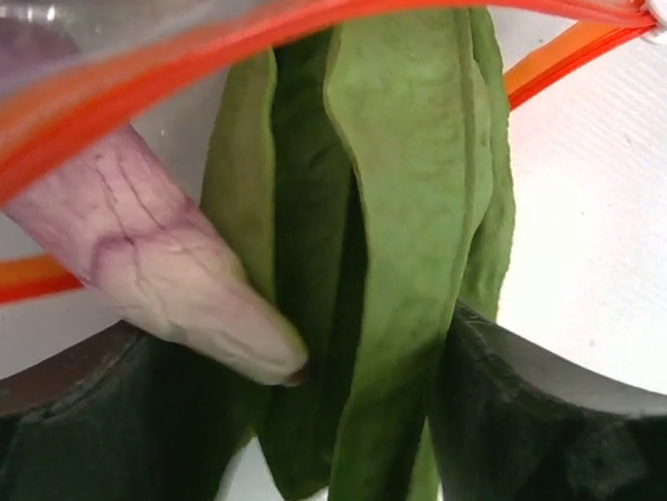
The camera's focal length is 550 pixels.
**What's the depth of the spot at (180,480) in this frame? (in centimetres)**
12.0cm.

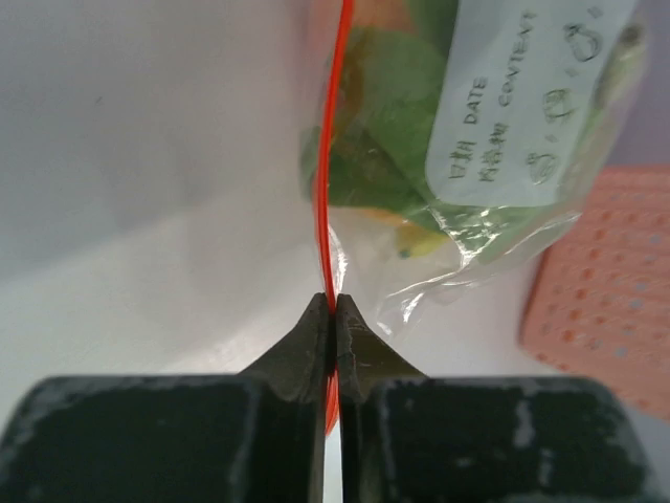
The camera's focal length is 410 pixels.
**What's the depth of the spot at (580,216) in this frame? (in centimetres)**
43.6cm.

